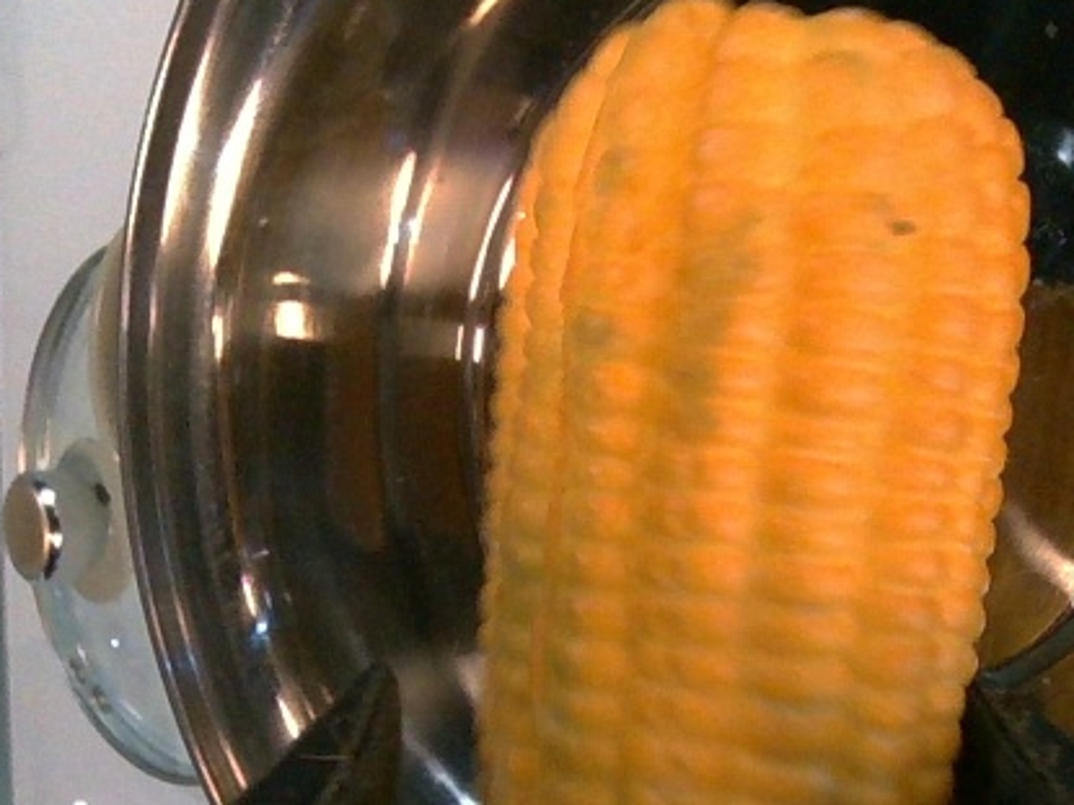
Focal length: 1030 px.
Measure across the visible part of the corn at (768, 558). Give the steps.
Physical span ≈ 4.5 cm
Opposite edges: (488, 527), (984, 582)
Apparent span = √((984 - 488)² + (582 - 527)²) = 499 px
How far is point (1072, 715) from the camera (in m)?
0.20
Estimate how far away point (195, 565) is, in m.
0.22
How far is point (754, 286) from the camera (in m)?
0.08
